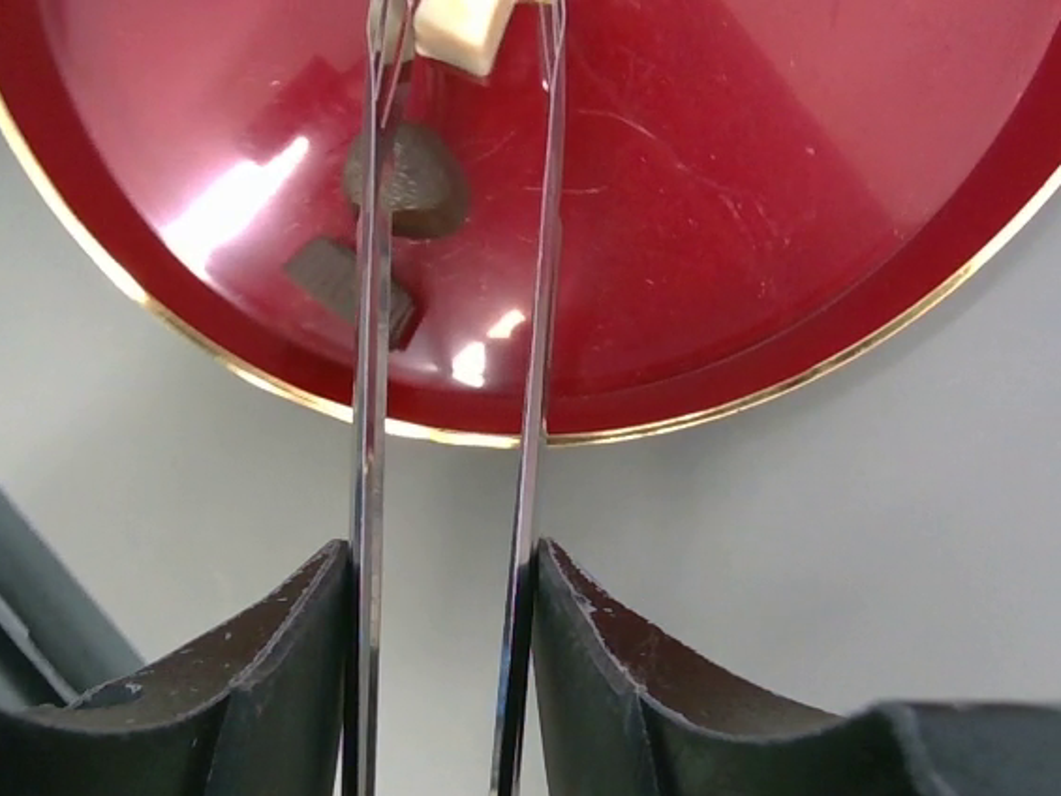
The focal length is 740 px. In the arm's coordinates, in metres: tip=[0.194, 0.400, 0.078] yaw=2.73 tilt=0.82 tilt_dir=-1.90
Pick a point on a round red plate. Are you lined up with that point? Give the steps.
Round red plate: pixel (791, 169)
Going straight down, the gripper lands at: (464, 513)
Gap right in the picture ≈ 0.086 m
Gap up in the picture ≈ 0.093 m
Picture right, in the arm's axes = (cos(yaw), sin(yaw)) = (cos(2.73), sin(2.73)) = (-0.916, 0.400)
Picture up, in the arm's axes = (-sin(yaw), cos(yaw)) = (-0.400, -0.916)
Move = gap right × picture right + gap up × picture up = 0.086 × (-0.916, 0.400) + 0.093 × (-0.400, -0.916) = (-0.116, -0.051) m
New position = tip + move = (0.194, 0.400) + (-0.116, -0.051) = (0.078, 0.349) m
Length of the move = √((-0.116)² + (-0.051)²) = 0.127 m
Lined up (within 0.02 m)? 0.127 ≥ 0.02, so no
